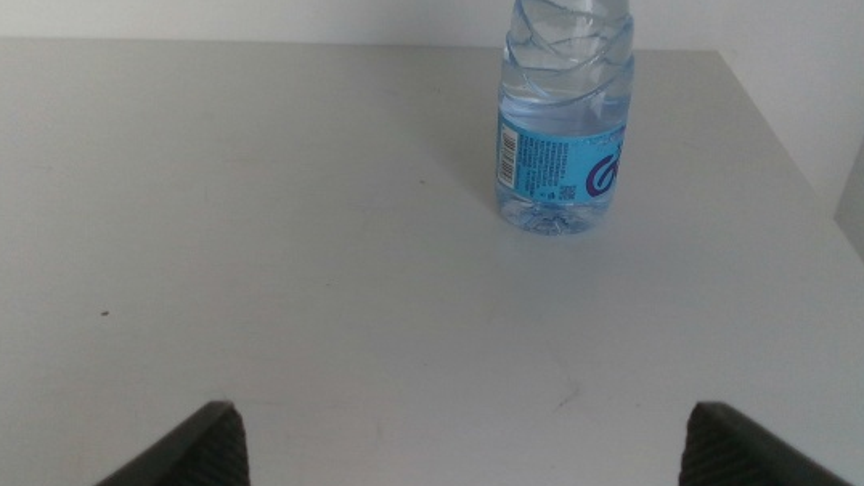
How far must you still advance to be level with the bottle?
The axial distance from the jaws to the bottle is 243 millimetres.
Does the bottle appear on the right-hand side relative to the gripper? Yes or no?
Yes.
